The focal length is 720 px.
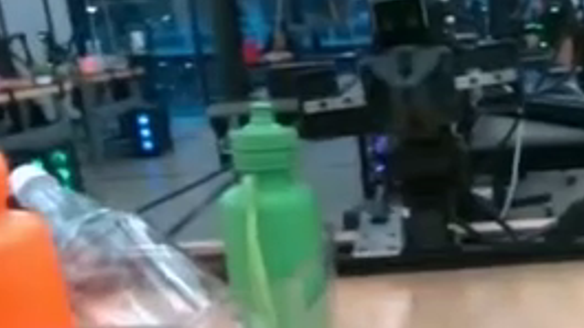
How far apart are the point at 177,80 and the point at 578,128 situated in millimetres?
4449

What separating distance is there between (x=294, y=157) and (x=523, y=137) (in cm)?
69.2

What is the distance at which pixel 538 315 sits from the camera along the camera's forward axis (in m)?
0.589

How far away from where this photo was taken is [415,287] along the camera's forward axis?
69.8 cm

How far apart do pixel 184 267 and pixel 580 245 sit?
16.30 inches

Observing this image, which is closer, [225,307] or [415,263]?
[225,307]

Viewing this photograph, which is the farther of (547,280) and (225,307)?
(547,280)

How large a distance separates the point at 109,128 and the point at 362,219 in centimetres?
464.6

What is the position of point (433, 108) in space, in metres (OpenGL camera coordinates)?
(0.108, 0.043, -0.547)

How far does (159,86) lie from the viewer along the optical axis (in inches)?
211.70

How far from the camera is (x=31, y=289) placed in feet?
1.653

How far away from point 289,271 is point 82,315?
0.154 metres

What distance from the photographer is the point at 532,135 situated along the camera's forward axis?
1.124 metres

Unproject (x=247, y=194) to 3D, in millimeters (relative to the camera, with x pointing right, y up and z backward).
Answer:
(-29, -23, -525)

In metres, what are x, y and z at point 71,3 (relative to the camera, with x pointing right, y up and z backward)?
(-1.400, 1.035, -5.325)

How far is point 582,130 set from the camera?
3.650 feet

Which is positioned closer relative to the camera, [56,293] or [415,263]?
[56,293]

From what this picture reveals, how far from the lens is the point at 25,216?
52.0cm

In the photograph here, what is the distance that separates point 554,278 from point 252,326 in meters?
0.337

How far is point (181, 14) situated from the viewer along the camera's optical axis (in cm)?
534.5

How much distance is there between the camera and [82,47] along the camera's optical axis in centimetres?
531.6
